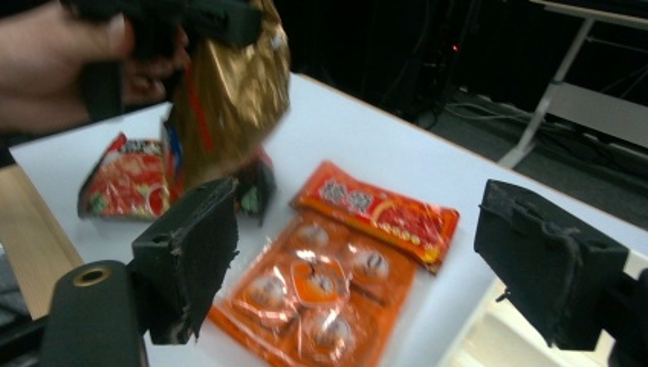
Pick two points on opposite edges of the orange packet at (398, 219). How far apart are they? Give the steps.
Actual size ≈ 18.4 cm
Endpoints: (310, 177), (449, 244)
Size in the image = √((449 - 310)² + (244 - 177)²) = 154 px
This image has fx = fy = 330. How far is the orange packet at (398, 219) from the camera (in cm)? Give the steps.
Distance from the camera = focal length × actual size / size in the image = 330 × 18.4 / 154 = 39.4 cm
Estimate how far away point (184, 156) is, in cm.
25.2
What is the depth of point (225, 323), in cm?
27.3
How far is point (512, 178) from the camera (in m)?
0.488
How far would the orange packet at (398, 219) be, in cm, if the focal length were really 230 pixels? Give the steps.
Distance from the camera = focal length × actual size / size in the image = 230 × 18.4 / 154 = 27.5 cm
